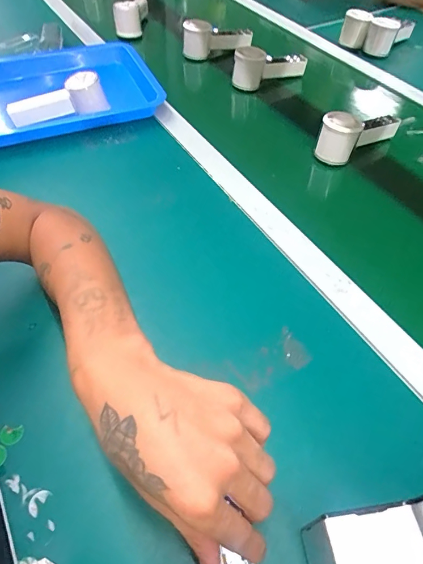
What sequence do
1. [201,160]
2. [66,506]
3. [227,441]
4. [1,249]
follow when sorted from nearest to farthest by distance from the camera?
1. [227,441]
2. [66,506]
3. [1,249]
4. [201,160]

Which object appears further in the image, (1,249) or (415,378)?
(415,378)

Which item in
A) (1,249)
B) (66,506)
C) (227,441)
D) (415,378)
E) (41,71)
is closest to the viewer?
(227,441)

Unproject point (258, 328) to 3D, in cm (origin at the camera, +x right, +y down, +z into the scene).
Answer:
(5.0, 4.9, 41.1)

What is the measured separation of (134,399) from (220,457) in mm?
60

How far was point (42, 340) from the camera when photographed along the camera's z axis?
39.0 cm

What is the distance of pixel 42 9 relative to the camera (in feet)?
3.76

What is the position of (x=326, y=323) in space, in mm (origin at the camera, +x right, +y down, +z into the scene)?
(119, 43, 400)

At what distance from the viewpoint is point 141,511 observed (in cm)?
29.6

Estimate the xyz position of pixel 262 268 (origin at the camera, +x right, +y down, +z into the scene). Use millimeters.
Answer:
(62, -17, 466)

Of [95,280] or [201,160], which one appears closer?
[95,280]

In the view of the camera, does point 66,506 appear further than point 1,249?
No

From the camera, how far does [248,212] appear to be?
20.47 inches

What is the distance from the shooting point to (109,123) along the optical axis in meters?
0.64

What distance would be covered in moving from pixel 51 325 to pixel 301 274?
281 millimetres

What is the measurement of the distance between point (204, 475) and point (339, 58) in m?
0.94

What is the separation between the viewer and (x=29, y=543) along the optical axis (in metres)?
0.28

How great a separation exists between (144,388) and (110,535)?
13.9cm

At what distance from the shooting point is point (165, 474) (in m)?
0.21

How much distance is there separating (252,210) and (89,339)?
1.065ft

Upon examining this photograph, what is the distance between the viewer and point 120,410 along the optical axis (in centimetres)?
22.8

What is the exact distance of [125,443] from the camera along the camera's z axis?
222 millimetres

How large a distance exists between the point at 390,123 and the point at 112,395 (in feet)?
1.98
